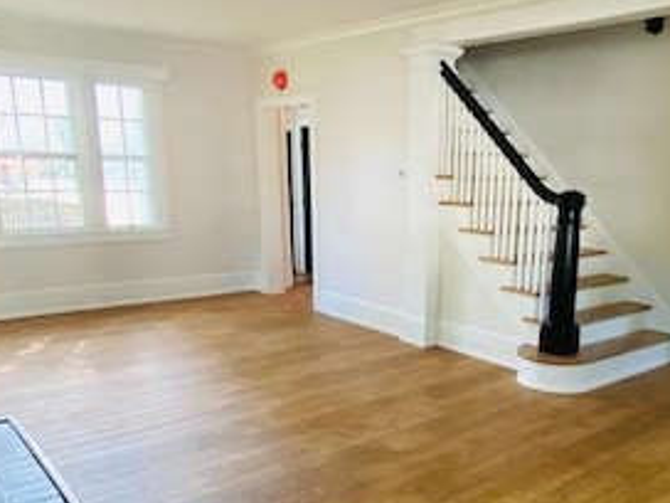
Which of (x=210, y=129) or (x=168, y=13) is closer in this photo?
(x=168, y=13)

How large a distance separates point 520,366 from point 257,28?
3.65m

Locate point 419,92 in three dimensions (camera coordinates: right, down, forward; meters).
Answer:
(0.70, -1.18, 5.03)

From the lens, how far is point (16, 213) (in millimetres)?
6246

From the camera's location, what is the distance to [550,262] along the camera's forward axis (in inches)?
168

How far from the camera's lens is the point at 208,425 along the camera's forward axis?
142 inches

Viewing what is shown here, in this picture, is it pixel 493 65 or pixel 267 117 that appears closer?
pixel 493 65

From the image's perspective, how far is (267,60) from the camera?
6.95 meters

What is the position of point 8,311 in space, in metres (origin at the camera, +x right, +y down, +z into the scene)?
(-2.89, 0.61, 6.22)

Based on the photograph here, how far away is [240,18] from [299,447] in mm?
3605

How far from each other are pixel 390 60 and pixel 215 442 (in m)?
3.37

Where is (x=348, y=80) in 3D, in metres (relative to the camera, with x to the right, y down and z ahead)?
(0.18, -1.44, 5.79)

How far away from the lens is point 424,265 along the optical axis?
5.08 metres

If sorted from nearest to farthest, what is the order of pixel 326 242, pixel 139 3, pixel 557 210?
pixel 557 210
pixel 139 3
pixel 326 242

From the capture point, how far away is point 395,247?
5488mm

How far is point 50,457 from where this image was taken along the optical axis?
3269 millimetres

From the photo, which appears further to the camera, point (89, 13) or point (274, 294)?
point (274, 294)

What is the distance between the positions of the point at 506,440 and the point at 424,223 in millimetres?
2204

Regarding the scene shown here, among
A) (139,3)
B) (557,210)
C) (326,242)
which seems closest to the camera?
(557,210)

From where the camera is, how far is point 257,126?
23.6 feet

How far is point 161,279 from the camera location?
22.9 feet

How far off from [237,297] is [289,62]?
246cm

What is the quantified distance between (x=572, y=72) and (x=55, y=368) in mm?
4587
